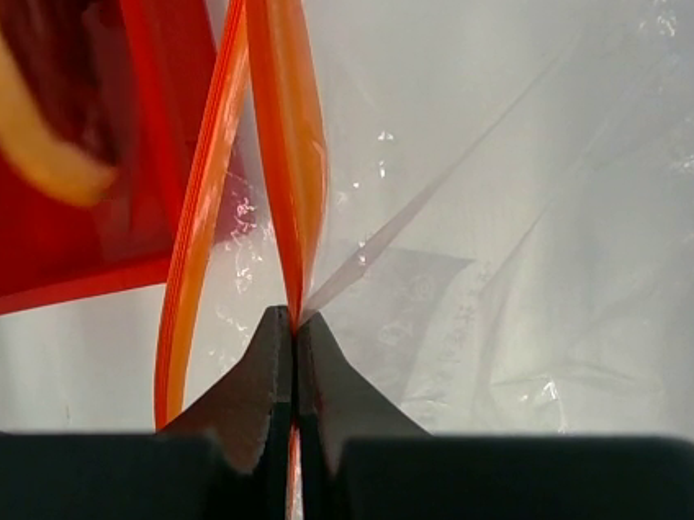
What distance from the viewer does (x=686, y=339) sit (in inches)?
11.28

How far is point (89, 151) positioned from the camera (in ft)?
1.352

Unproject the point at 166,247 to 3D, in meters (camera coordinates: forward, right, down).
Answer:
(0.448, -0.129, -0.009)

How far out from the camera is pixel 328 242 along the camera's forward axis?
376mm

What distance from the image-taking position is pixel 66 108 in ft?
1.295

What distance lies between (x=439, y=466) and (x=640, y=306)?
289 mm

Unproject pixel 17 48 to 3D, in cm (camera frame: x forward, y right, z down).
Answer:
(36.4, -19.7, -12.7)

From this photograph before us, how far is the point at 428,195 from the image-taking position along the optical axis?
0.338 meters

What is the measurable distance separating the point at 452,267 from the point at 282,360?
0.779 ft

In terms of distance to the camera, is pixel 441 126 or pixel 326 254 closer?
pixel 441 126

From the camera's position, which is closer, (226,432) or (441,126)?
(226,432)

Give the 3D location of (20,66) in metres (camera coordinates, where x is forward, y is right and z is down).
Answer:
(0.368, -0.196, -0.117)

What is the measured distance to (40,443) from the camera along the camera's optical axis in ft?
0.111

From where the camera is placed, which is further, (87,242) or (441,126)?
(87,242)

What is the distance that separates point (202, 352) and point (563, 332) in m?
0.248

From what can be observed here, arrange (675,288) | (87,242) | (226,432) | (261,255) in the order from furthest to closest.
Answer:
(87,242)
(261,255)
(675,288)
(226,432)

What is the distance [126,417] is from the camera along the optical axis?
51.0 cm

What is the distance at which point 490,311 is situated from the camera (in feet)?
1.088

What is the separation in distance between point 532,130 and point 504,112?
0.053ft

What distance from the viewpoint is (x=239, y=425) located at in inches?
3.21

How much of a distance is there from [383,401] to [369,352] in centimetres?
28.3

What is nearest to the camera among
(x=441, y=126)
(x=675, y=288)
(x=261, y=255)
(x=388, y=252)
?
(x=675, y=288)
